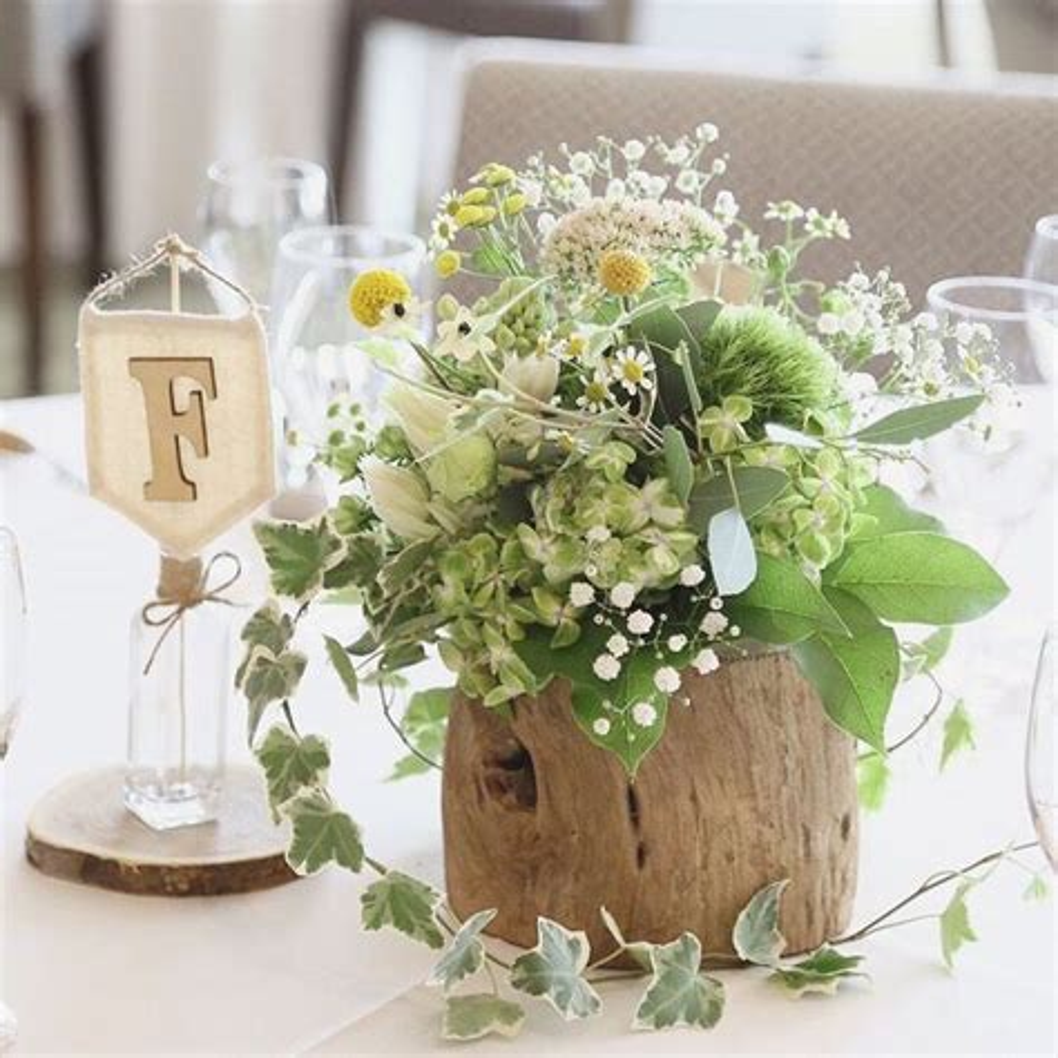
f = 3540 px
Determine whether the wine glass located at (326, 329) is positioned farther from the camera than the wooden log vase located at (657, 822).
Yes.
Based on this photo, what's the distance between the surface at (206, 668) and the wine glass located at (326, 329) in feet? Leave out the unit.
1.0
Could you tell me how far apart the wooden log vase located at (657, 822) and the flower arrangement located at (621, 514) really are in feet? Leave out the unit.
0.4
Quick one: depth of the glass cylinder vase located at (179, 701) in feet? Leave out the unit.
4.5
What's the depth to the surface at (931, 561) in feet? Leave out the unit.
4.1
